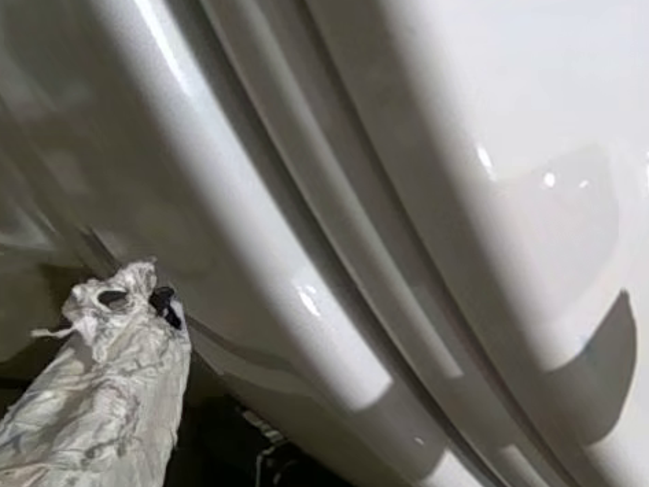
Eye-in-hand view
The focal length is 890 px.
- camera range to pixel 413,235: 15.2 cm
- distance from camera to pixel 177,56: 13.6 cm
- camera distance difference pixel 32,280 vs pixel 340,40: 44.6 cm
- depth of pixel 233,147: 14.3 cm
- distance pixel 113,92 to pixel 380,314: 5.7 cm
- pixel 380,314 depth from viewpoint: 16.1 cm
- Euclidean distance pixel 340,40 to pixel 413,235: 3.6 cm
- camera range to pixel 113,92: 14.2 cm
